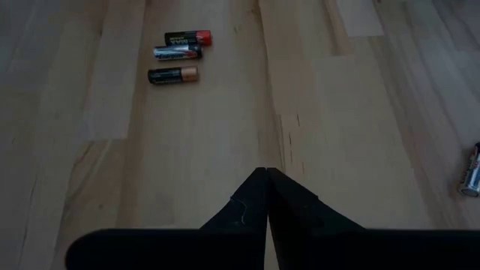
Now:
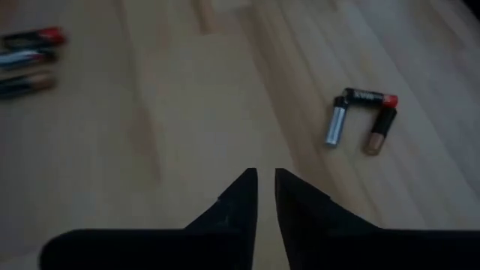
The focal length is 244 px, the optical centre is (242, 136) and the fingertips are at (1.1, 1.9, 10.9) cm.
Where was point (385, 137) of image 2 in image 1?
out of view
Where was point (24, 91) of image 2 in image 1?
[175, 81]
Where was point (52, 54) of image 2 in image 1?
[200, 52]
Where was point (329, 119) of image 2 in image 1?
[470, 165]
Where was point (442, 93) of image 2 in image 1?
out of view
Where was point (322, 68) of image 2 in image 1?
[459, 109]
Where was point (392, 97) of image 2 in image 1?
out of view
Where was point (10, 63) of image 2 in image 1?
[166, 56]
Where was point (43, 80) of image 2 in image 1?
[192, 74]
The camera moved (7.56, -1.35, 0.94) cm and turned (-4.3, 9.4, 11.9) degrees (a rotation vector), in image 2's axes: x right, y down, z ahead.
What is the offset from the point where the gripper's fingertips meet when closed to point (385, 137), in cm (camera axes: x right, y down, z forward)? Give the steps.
Match in image 1: out of view, so can't triangulate
Depth by eye ~ 21.4 cm
Right of the camera ~ 12.7 cm
Down from the camera ~ 0.1 cm
From the fingertips = (right, down, depth) - fingertips = (12.7, 0.1, 21.4) - (1.1, 1.9, 10.9) = (11.6, -1.8, 10.5) cm
If I closed now, would that point be between the fingertips? no
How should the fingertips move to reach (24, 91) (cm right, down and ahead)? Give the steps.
Match in image 1: (175, 81)
Lens distortion: small
Corrected for the turn = (175, 81) rotated by (4.3, -9.4, -11.9) degrees = (115, 78)
Parallax in x = 115 - 24 = 91 px
Pixels from centre = 115 - 242 = -127 px
Depth = (focal length * move right - pixels from centre * move ahead) / parallax = (244 * 7.56 - (-127) * 0.94) / 91 = (1844.64 - (-119.38)) / 91 = 1964.02 / 91 = 21.6 cm
Right of the camera ~ -19.6 cm
Down from the camera ~ -4.0 cm
From the fingertips = (right, down, depth) - fingertips = (-19.6, -4.0, 21.6) - (1.1, 1.9, 10.9) = (-20.7, -5.9, 10.7) cm
If I closed now, would that point be between the fingertips? no
